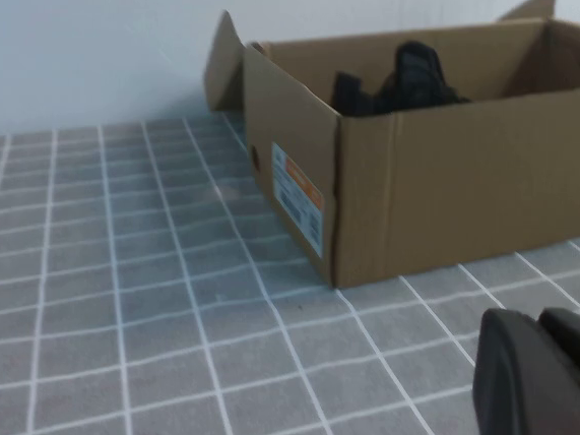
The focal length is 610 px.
Need depth of the box at column 458, row 197 from the camera. (in centimeters)

about 41.2 cm

Tell me the distance from the camera to the shoe at column 402, row 79. (in centimeters)

about 51.7 cm

what is distance of pixel column 223, row 24 to the camera
(in centimeters)

about 58.2 cm

By what amount is pixel column 565, row 179 deeper than pixel column 341, row 373, in centimeters?

about 8.7 cm

Let me know how far beyond pixel column 386, row 134 pixel column 151, row 67 sits along the viewing direction. (in centimeters)

about 34.0 cm

Report the point-to-point distance between the box at column 458, row 197 and pixel column 386, row 134. (in centimeters)

about 7.9 cm

What's the depth to pixel column 386, row 198, in centimeters?

about 39.3 cm

